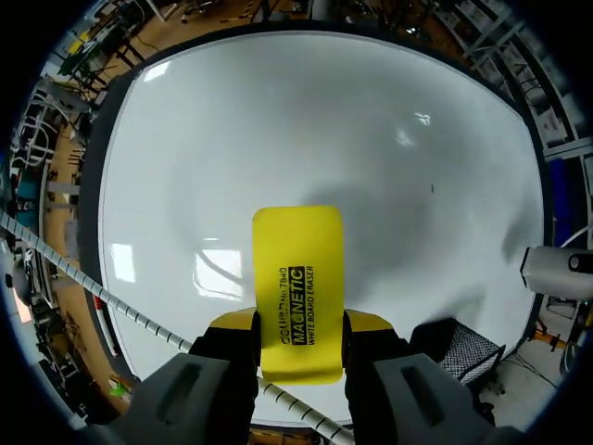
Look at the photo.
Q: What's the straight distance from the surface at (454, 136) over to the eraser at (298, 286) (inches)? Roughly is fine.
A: 10 in.
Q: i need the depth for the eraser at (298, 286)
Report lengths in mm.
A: 90 mm.
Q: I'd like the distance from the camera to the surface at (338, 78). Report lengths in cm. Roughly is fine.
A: 17 cm.
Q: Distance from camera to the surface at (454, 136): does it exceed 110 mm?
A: Yes.
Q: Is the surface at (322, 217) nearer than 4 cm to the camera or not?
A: No.
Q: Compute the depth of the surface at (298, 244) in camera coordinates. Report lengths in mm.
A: 93 mm.
